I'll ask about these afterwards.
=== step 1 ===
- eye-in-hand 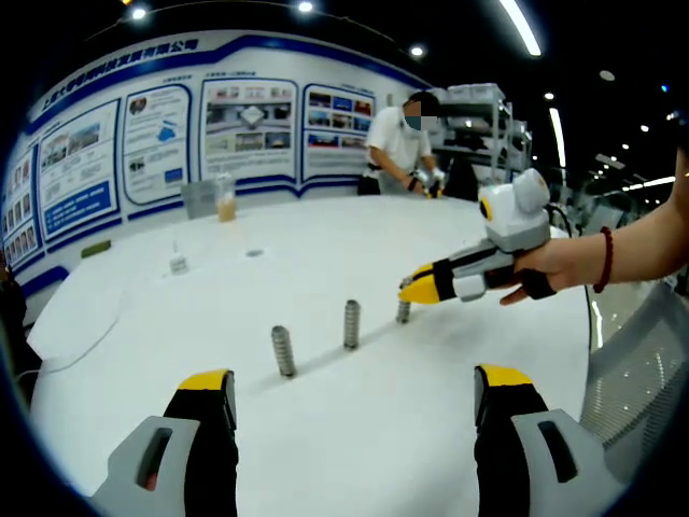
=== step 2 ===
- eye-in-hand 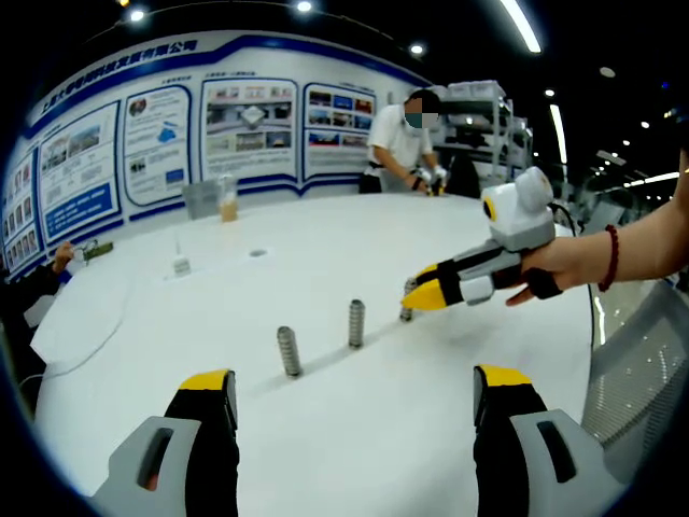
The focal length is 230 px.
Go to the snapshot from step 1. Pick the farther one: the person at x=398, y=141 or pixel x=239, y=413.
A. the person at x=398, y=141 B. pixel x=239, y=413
A
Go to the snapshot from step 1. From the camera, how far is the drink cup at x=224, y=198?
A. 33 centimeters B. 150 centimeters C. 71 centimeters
C
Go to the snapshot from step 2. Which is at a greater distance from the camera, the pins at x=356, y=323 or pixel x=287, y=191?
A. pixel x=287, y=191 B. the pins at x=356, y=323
A
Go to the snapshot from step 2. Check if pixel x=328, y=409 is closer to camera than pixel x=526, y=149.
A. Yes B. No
A
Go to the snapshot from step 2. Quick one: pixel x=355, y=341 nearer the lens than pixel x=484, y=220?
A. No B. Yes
B
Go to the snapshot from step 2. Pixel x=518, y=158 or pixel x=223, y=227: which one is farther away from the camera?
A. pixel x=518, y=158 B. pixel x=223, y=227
A
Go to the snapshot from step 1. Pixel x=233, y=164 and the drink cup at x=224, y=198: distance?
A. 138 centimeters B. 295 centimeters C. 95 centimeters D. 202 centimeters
A
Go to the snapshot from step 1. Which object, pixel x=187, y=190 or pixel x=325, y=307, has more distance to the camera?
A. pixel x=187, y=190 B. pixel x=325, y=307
A
